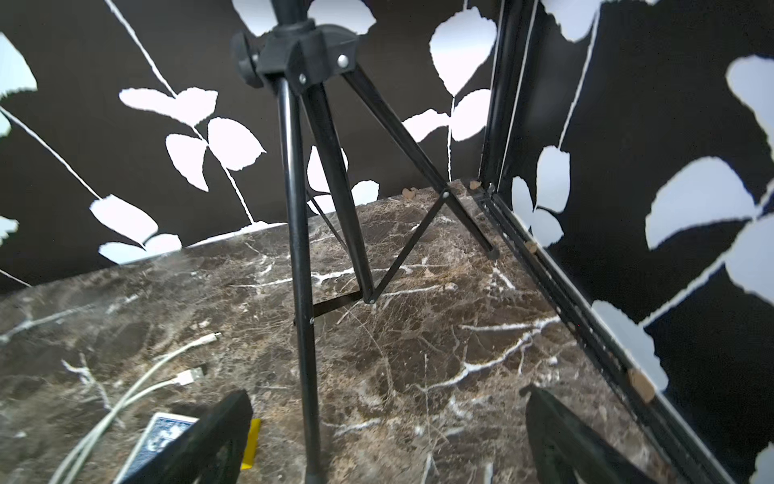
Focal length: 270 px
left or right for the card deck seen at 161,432 Left
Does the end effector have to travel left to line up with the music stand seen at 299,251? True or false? True
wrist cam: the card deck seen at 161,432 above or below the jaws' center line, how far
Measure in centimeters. Down by 19 cm
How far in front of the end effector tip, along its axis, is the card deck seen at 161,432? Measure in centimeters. 10 cm
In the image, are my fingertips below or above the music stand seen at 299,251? Below
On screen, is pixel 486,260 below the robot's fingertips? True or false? False
